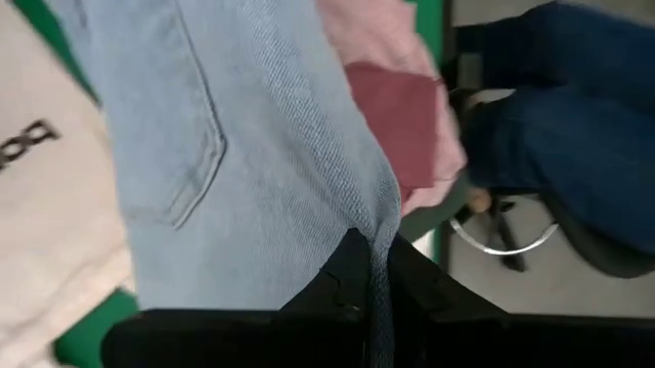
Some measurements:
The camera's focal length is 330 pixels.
The camera is separated from the spot at pixel <508, 116> by 62.6cm.
Measured from the camera, the spot at pixel <342, 255> is 8.4cm away.
Taking depth into account, the spot at pixel <94, 239> and the spot at pixel <79, 317> are 8.0cm apart.
By my estimate, the spot at pixel <417, 148> is 30.1cm from the camera.
The camera sees the spot at pixel <26, 221> at a depth of 34.1cm.
The distance between the lens and the spot at pixel <94, 239> is 34.8cm.
